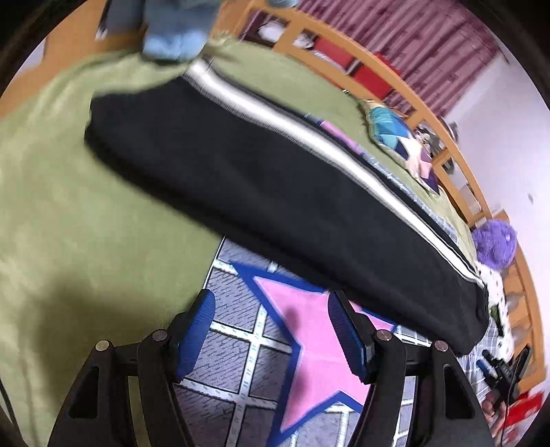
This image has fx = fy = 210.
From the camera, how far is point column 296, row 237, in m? 0.153 metres
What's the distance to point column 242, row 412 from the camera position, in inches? 3.5 inches
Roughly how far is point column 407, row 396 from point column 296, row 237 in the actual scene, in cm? 20.6 centimetres
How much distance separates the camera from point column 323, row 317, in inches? 6.0 inches
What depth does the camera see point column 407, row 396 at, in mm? 139 millimetres
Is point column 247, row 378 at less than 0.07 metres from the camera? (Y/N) N
